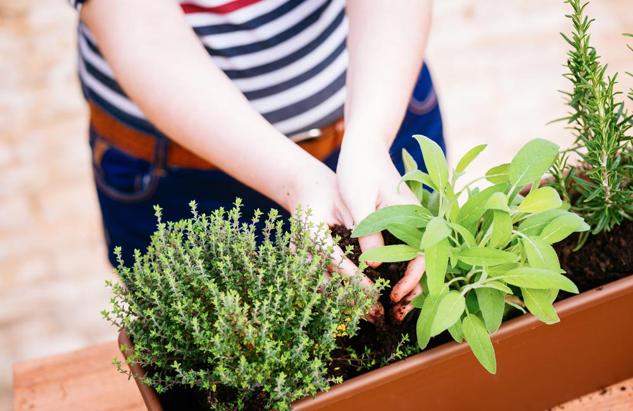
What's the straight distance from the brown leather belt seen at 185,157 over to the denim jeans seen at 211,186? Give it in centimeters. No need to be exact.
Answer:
5
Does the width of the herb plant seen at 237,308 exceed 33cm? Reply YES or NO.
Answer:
NO.
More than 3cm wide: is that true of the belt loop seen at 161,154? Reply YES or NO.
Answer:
NO.
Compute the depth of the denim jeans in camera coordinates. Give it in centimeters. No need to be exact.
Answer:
105
